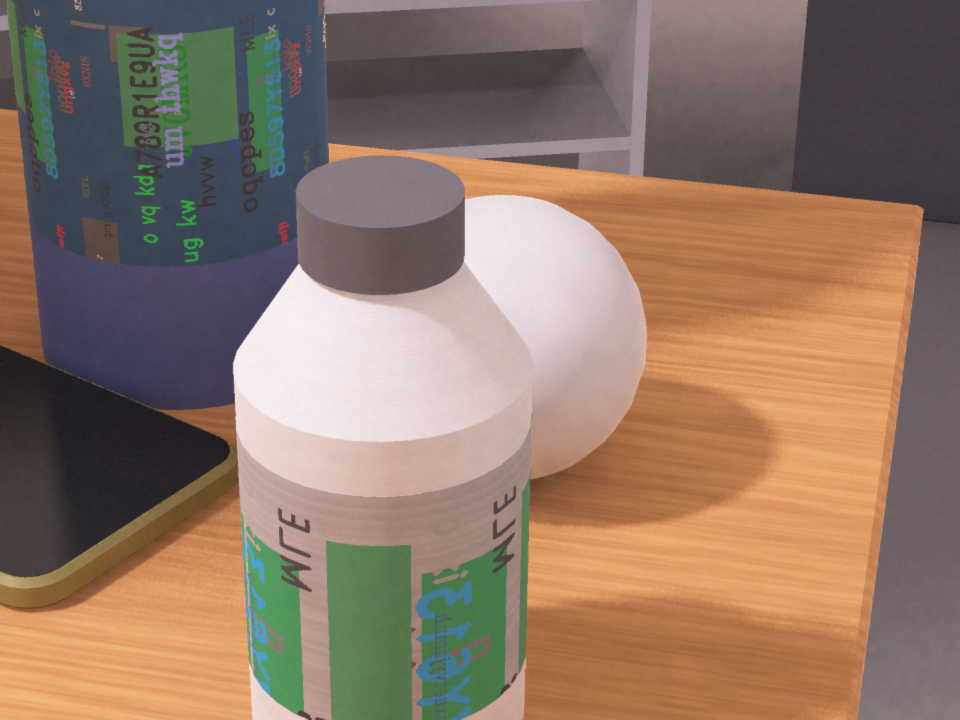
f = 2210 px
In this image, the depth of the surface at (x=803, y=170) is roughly 81.7 in.
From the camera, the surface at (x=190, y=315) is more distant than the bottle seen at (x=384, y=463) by 5.8 in.
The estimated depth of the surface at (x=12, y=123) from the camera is 27.5 in.
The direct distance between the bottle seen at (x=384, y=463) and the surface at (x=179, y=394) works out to 6.7 in.
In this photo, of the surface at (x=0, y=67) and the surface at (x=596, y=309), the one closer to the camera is the surface at (x=596, y=309).
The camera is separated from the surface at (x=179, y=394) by 21.5 in.
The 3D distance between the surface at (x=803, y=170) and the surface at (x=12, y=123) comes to 57.1 in.
